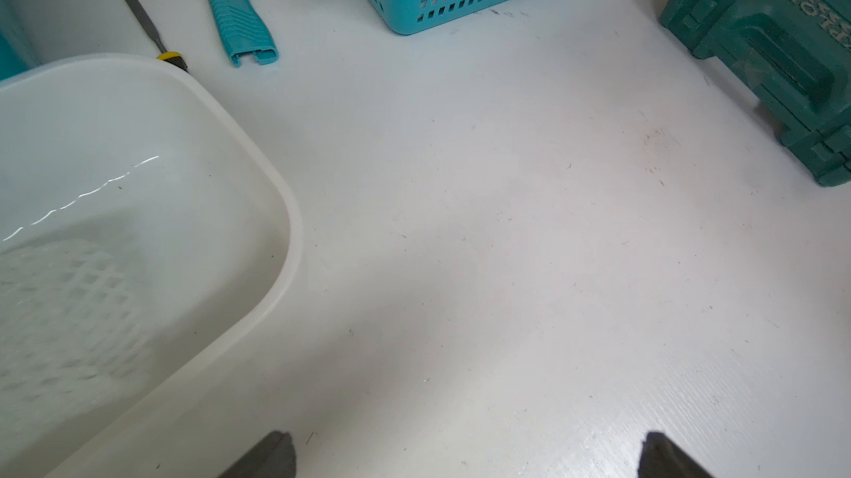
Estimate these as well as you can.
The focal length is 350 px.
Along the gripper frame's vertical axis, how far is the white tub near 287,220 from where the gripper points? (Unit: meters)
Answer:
up: 0.022
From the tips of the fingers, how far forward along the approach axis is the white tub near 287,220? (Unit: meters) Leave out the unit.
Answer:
0.099
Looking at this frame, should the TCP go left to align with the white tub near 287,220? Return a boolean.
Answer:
true
